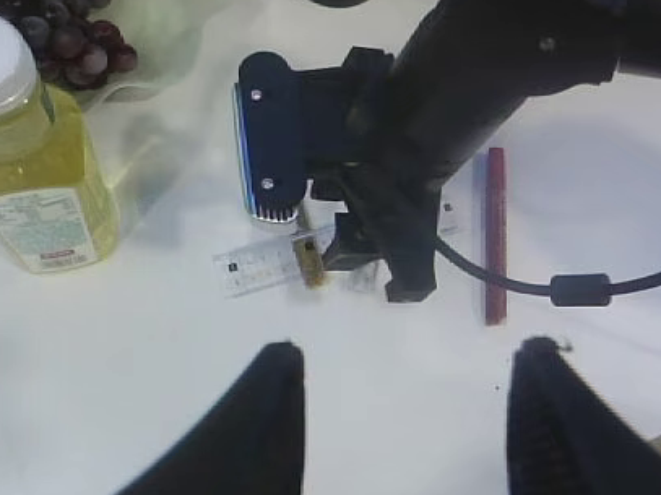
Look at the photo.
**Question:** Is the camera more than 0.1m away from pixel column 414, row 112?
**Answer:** yes

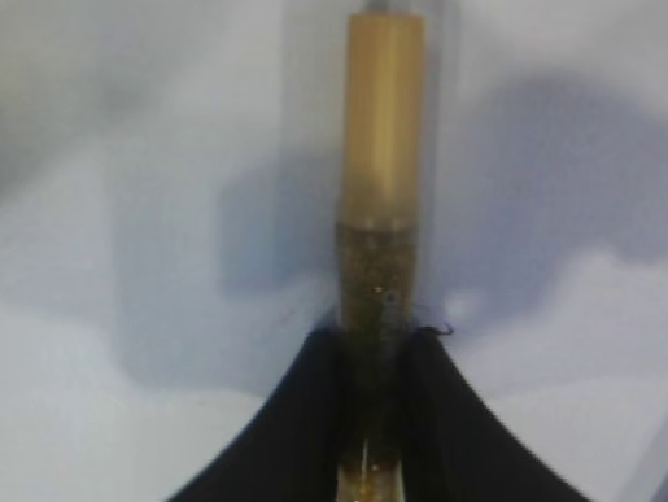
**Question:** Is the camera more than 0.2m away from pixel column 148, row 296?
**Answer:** no

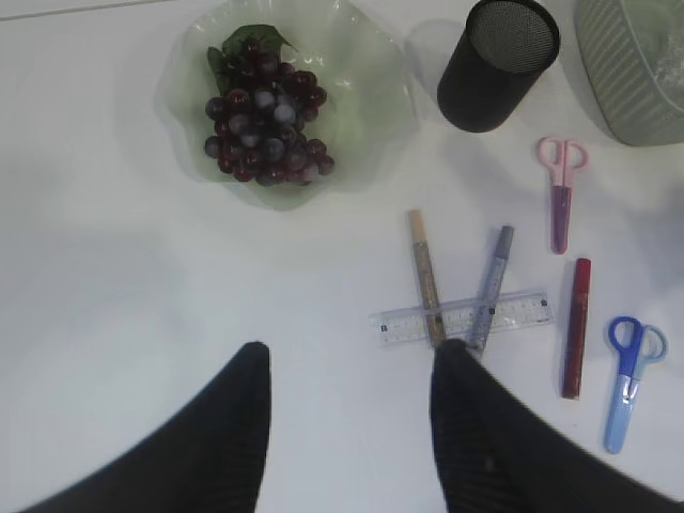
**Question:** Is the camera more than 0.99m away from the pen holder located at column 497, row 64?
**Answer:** no

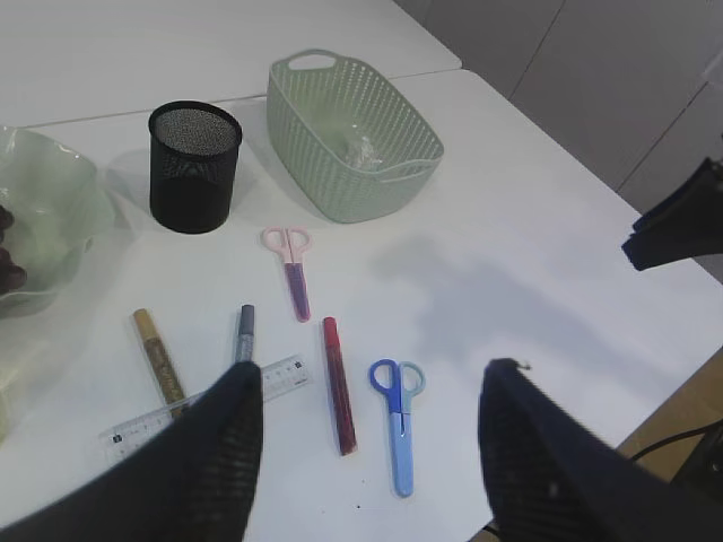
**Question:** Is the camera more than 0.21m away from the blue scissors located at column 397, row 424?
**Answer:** yes

